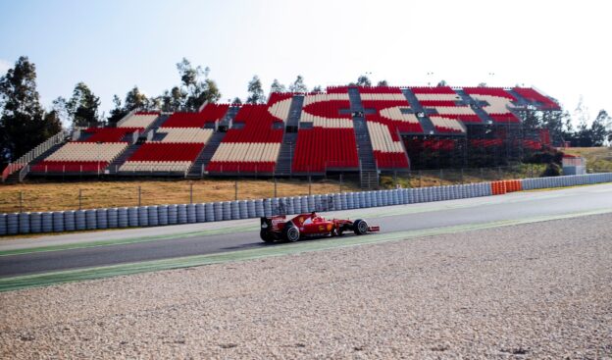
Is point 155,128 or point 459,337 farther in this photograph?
point 155,128

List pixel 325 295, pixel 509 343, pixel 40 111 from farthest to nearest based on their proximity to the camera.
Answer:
pixel 40 111 > pixel 325 295 > pixel 509 343

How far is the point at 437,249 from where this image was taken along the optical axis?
45.8ft

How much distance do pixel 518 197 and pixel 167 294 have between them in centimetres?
3006

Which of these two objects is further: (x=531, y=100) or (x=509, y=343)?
(x=531, y=100)

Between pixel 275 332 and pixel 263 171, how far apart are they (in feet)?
116

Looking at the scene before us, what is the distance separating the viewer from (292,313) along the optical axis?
834 cm

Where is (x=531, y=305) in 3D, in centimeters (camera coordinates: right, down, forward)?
(382, 213, 832)

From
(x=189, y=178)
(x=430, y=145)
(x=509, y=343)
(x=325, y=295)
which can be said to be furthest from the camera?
(x=430, y=145)

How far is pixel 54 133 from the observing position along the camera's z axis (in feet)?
201

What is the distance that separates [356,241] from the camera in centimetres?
1636

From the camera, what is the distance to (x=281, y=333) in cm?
739

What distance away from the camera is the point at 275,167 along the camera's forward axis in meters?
43.4

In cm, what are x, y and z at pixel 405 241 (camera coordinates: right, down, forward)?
(317, 197, 1562)

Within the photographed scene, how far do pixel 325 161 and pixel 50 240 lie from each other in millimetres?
27375

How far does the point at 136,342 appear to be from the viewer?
7.15m

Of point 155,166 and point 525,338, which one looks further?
point 155,166

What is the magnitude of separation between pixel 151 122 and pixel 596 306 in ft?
181

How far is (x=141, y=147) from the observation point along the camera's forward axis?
47969mm

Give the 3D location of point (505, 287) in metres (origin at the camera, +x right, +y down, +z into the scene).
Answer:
(3.87, 2.09, 9.50)

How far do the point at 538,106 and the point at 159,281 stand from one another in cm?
6520

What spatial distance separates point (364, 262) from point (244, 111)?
2009 inches

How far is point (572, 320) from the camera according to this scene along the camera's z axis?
7.54 meters
